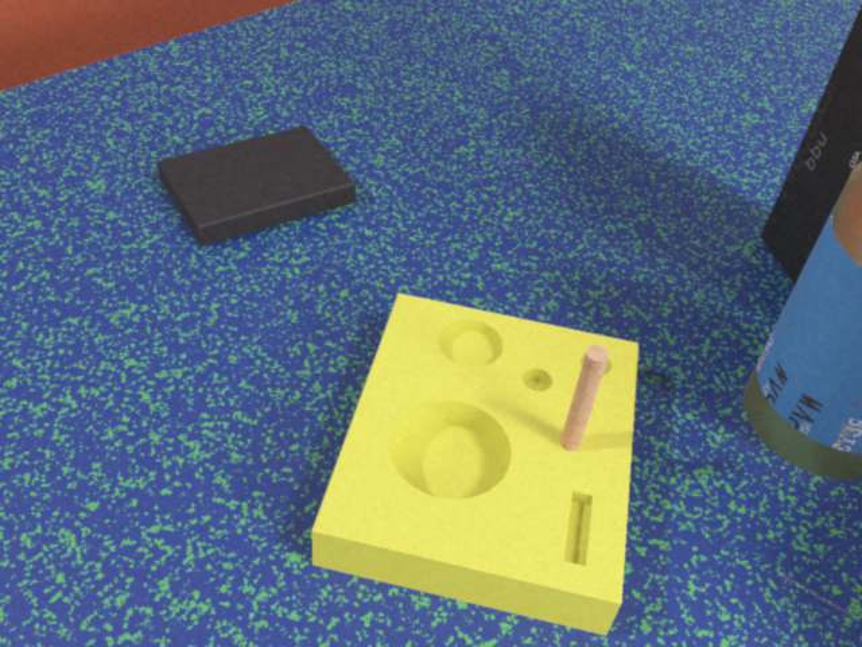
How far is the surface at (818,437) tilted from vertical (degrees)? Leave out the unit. 1
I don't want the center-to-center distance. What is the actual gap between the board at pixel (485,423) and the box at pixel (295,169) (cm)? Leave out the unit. 7.5
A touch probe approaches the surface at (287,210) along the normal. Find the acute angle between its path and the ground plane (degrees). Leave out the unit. 1
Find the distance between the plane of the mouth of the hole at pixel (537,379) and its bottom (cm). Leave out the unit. 0.6
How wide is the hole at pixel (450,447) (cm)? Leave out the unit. 3.8
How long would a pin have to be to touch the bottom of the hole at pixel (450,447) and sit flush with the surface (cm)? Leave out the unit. 1.2
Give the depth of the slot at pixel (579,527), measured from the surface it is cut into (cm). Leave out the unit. 0.5
